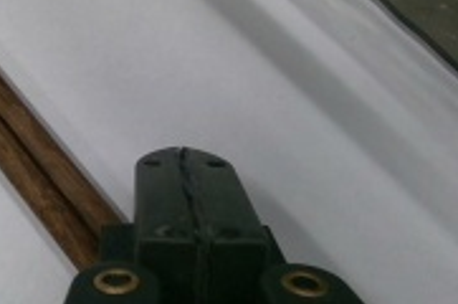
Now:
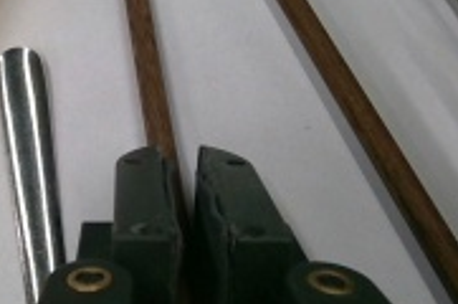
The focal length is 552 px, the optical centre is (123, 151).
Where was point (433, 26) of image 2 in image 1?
out of view
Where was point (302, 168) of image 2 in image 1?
out of view
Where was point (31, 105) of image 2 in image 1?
out of view
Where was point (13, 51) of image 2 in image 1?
out of view
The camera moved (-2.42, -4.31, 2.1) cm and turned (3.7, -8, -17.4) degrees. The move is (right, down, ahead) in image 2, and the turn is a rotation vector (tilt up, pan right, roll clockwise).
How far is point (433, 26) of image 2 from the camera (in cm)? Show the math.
Same point in image 1: out of view, so can't triangulate
Depth by eye ≈ 12.5 cm
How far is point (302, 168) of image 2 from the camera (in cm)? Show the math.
Same point in image 1: out of view, so can't triangulate
Depth by eye ≈ 11.4 cm
